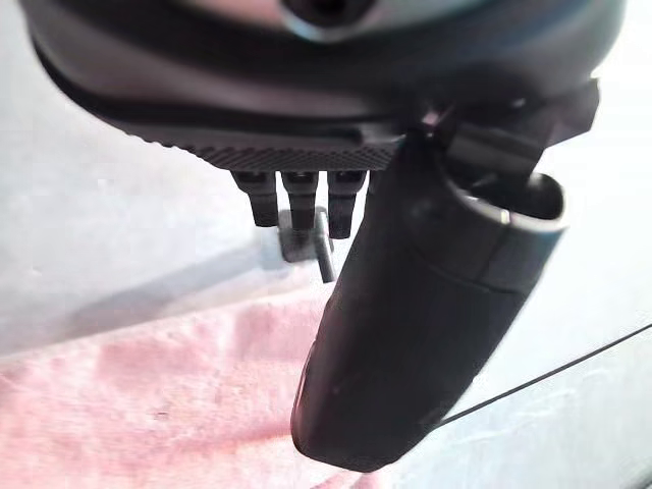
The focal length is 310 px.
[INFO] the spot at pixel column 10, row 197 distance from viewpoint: 255 millimetres
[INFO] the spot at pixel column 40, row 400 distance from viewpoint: 205 millimetres
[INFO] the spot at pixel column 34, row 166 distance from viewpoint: 263 millimetres
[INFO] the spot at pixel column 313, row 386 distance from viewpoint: 75 millimetres
